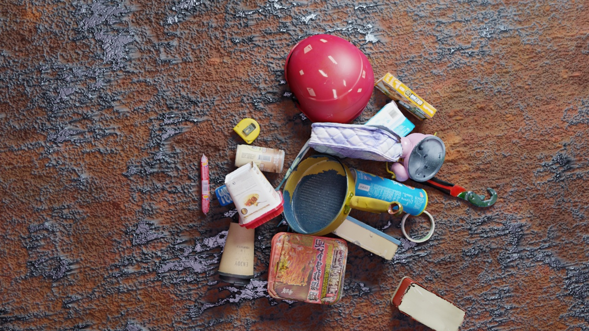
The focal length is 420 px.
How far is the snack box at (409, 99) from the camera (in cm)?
105.3
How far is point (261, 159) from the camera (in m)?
1.01
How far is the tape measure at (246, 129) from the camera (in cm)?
104.8
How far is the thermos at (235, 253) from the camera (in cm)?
102.5
